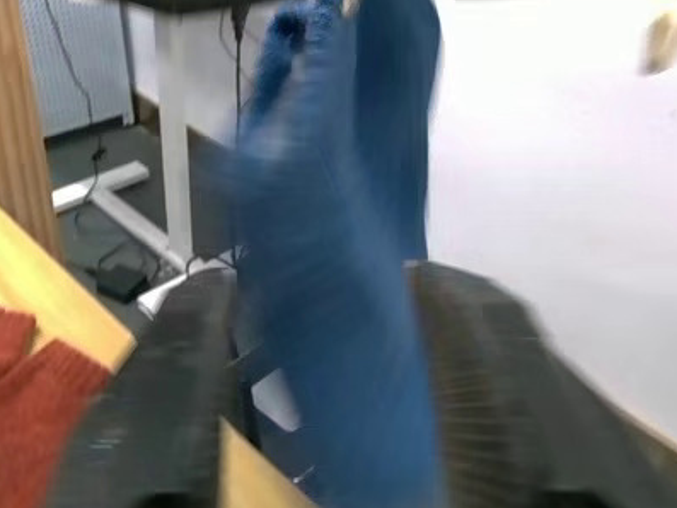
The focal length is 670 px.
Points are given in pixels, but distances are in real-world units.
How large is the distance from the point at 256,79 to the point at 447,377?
0.276 feet

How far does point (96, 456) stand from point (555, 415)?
45mm

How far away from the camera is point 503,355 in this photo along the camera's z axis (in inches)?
2.94

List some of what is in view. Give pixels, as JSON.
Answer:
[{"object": "blue sock", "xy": [340, 270]}]

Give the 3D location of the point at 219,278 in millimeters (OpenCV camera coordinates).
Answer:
(-17, 4, 95)

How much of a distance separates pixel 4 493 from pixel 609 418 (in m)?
0.220

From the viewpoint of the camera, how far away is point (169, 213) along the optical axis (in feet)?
3.887

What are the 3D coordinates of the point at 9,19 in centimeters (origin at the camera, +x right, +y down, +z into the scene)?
(-19.9, -14.2, 37.3)

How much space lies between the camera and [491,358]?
7.4cm

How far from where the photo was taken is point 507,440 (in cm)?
6.9

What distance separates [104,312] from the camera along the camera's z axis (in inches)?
12.47

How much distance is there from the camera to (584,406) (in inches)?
2.73

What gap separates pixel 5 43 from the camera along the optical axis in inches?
14.88

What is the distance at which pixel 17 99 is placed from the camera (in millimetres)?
394

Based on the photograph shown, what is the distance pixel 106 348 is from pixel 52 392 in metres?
0.041
